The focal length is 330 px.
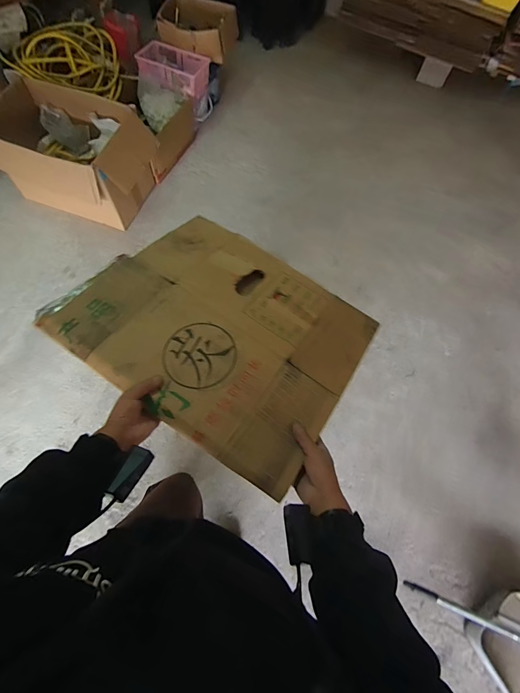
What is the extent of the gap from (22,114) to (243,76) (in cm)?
143.8

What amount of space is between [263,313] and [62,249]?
4.793 ft

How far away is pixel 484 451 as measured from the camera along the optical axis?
4.908 ft

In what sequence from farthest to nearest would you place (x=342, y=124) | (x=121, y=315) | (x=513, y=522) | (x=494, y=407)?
(x=342, y=124), (x=494, y=407), (x=513, y=522), (x=121, y=315)

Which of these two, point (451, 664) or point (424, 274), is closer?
point (451, 664)

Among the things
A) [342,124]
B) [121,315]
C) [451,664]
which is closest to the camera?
[121,315]

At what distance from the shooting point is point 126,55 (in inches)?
73.21

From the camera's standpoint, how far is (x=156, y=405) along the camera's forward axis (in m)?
0.527

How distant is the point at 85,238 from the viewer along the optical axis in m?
1.725

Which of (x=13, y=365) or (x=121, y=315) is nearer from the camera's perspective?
(x=121, y=315)

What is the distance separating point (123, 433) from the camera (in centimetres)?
49.5

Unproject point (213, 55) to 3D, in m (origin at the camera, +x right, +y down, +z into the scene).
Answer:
(-0.259, -1.637, 1.874)

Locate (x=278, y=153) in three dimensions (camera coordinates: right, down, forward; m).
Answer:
(0.118, -1.203, 2.077)

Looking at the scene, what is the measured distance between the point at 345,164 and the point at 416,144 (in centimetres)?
64.7

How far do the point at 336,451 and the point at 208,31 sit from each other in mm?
2312

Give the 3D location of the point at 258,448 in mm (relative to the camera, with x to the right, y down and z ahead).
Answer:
(-3, 158, 516)

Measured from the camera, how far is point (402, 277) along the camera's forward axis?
1.768 m

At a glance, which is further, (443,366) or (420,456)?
(443,366)

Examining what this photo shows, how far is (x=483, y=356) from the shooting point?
65.35 inches

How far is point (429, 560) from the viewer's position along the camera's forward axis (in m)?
1.286

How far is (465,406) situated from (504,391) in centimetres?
20.9

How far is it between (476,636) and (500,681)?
17.6 cm

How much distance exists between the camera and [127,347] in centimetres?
56.1
